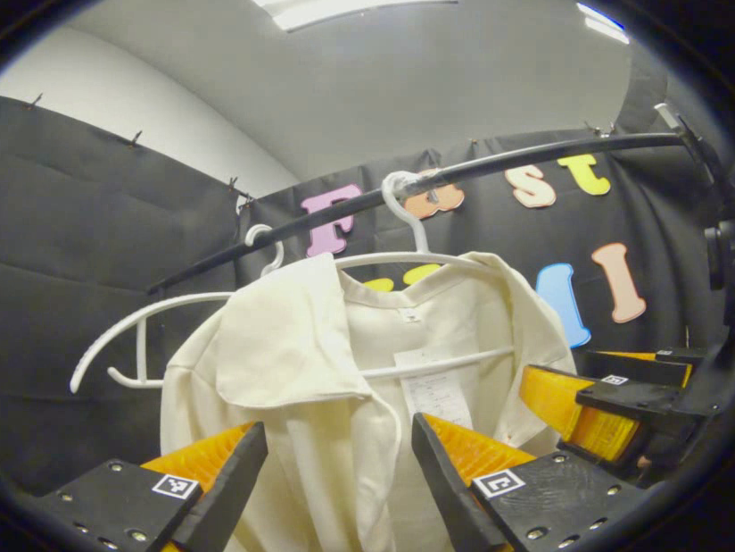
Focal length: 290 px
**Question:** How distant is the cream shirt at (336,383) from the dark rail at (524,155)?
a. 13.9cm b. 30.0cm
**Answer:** b

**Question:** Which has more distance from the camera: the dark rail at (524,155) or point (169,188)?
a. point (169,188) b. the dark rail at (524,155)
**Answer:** a

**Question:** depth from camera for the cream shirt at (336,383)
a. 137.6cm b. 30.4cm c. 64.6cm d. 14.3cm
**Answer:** d

